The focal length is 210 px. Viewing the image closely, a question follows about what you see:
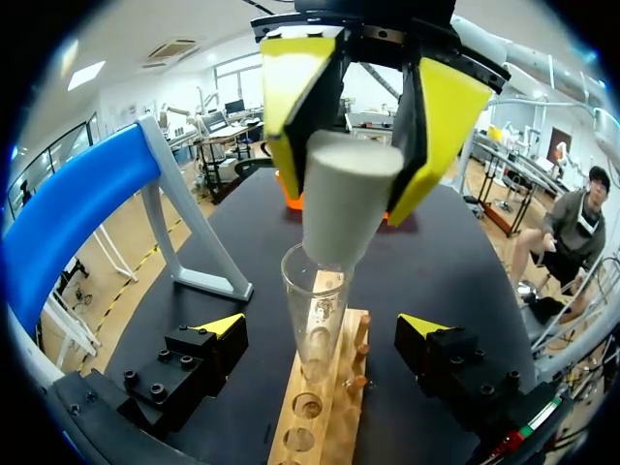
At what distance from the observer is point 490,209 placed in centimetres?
179.0

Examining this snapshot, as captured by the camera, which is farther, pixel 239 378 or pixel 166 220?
pixel 166 220

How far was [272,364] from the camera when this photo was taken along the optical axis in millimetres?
211

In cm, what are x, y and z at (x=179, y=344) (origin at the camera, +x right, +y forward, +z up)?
(-5.6, 6.0, -4.1)

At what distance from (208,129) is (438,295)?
7.013 ft

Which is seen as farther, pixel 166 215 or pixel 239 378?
pixel 166 215

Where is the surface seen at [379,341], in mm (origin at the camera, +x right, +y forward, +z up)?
(74, 232, -126)

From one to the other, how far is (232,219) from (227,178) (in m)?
2.218

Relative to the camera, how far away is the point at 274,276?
31.7cm

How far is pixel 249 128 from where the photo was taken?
1.720 meters

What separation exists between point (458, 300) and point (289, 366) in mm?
269

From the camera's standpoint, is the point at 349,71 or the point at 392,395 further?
the point at 349,71

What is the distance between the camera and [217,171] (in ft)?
5.894

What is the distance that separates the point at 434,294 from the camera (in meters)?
0.279

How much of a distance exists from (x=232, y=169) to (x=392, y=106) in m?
3.998

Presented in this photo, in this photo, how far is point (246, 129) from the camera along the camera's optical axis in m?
1.688

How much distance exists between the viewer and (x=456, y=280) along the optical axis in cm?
29.7
